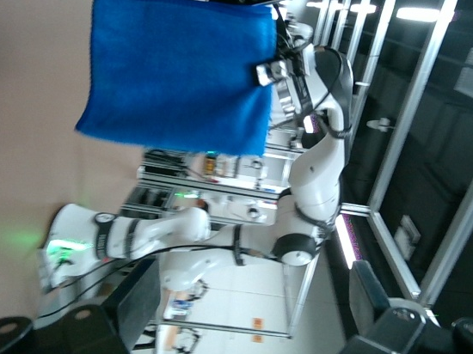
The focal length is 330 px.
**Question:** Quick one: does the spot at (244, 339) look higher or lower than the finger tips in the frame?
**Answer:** In the frame, the spot at (244, 339) appears lower than the finger tips.

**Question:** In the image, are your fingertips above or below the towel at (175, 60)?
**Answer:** The fingertips appear below the towel at (175, 60) in the image.

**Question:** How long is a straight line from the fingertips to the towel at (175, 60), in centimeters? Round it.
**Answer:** The straight-line distance between the gripper tips and the towel at (175, 60) is 27 centimeters.

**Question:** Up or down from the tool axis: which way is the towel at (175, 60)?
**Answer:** In the gripper frame, pointing straight at the towel at (175, 60) requires the gripper to move up.

